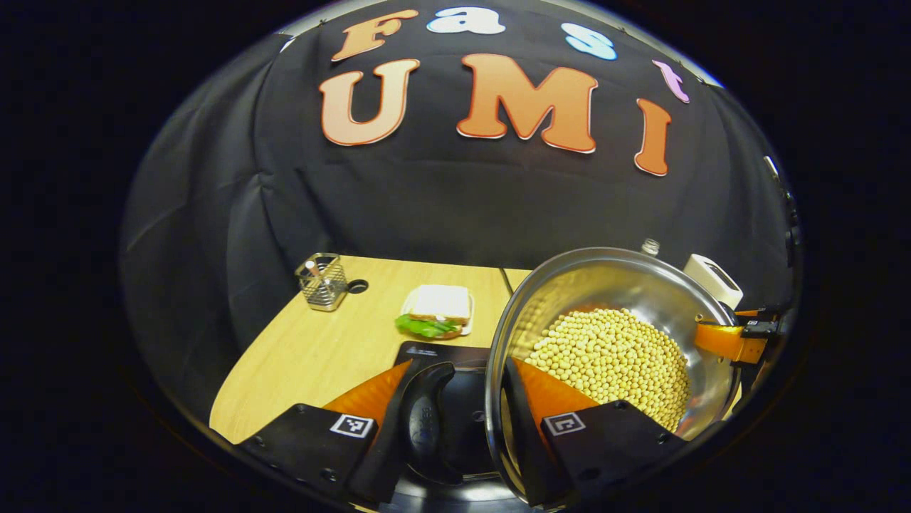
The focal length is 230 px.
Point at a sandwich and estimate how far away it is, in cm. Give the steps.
Position in the image: (438, 315)
Edge pixels: (407, 309), (470, 314)
Size in the image = √((470 - 407)² + (314 - 309)²) = 63 px
True size ≈ 11.4 cm
Distance from the camera = focal length × true size / size in the image = 230 × 11.4 / 63 = 41.6 cm
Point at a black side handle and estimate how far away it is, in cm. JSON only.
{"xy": [418, 414], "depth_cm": 8.1}
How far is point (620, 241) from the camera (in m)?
0.54
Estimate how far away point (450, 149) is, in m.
0.47
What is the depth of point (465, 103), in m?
0.41
